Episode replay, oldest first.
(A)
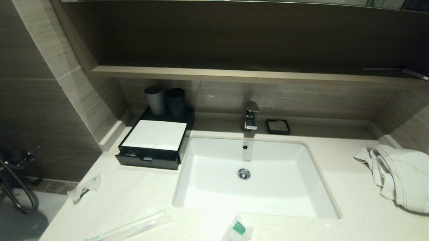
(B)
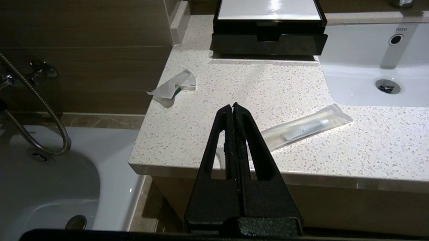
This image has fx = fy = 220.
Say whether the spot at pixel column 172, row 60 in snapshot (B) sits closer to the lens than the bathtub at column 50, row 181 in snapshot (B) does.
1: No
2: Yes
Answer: 2
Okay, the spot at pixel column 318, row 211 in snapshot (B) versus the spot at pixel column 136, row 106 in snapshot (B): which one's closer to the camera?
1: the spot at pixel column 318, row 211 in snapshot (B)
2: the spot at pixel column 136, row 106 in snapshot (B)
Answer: 1
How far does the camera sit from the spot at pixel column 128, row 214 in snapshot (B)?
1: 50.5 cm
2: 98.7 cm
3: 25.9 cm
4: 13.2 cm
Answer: 1
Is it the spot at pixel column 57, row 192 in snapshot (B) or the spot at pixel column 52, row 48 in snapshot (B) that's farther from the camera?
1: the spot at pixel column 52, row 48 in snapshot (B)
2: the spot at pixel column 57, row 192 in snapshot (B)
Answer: 2
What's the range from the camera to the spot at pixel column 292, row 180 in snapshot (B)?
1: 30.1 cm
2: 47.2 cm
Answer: 1
